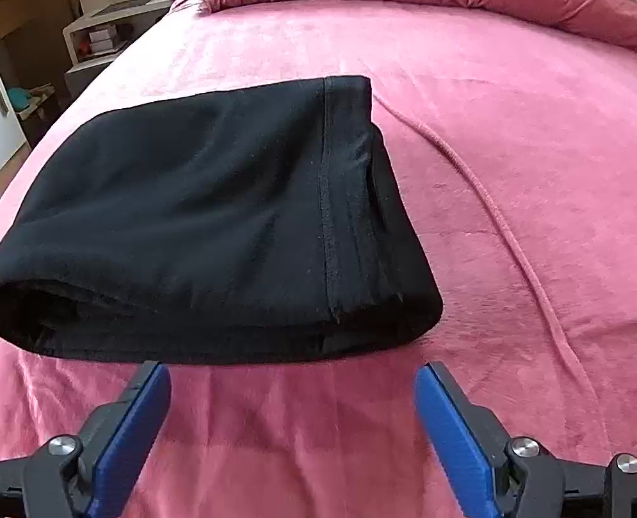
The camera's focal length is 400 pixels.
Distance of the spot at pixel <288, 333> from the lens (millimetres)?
About 212 millimetres
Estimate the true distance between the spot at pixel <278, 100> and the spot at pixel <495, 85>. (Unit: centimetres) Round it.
About 40 centimetres
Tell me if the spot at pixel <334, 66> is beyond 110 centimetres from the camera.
No
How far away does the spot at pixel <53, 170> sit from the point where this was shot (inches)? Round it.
About 9 inches
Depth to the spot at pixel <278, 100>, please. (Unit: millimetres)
About 270 millimetres
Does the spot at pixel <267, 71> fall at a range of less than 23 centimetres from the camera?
No
